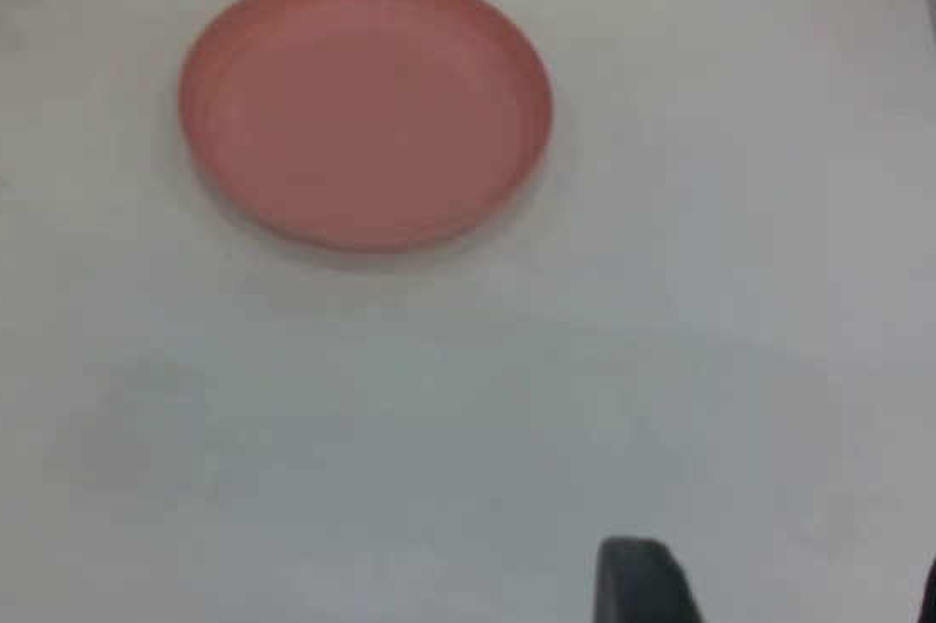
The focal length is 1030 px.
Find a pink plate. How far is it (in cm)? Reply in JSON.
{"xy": [366, 107], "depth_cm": 57.8}
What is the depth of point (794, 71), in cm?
61.0
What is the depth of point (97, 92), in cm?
58.4
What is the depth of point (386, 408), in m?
0.485
